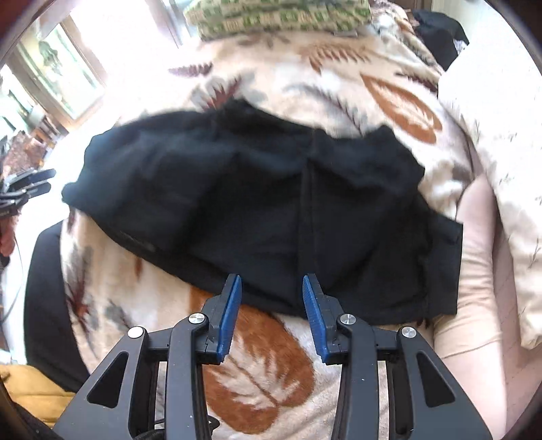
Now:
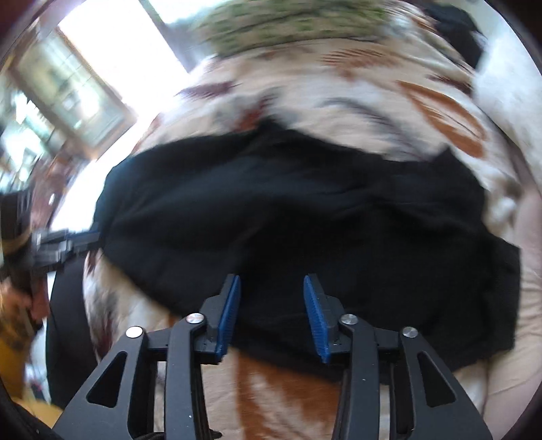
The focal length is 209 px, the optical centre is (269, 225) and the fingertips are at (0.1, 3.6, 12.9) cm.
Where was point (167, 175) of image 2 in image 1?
[143, 146]
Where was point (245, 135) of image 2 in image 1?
[215, 112]
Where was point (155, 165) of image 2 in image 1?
[133, 136]
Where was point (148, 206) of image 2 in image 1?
[125, 174]
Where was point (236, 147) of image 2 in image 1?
[206, 121]
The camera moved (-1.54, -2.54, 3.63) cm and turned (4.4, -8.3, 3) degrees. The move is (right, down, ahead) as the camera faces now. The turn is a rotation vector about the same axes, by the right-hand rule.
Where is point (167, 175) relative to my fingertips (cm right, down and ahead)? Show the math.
Match in image 1: (143, 146)
Lens distortion: too large to triangulate
Estimated depth ≈ 23.8 cm
Right of the camera ≈ -12.9 cm
Down from the camera ≈ -6.3 cm
From the fingertips = (right, down, depth) − fingertips = (-12.9, -6.3, 23.8) − (0.1, 3.6, 12.9) = (-13.0, -9.9, 10.9) cm
Between the fingers? no
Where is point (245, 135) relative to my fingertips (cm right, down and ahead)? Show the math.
Match in image 1: (215, 112)
Lens distortion: too large to triangulate
Estimated depth ≈ 20.8 cm
Right of the camera ≈ -2.5 cm
Down from the camera ≈ -9.6 cm
From the fingertips = (right, down, depth) − fingertips = (-2.5, -9.6, 20.8) − (0.1, 3.6, 12.9) = (-2.6, -13.2, 7.9) cm
Between the fingers? no
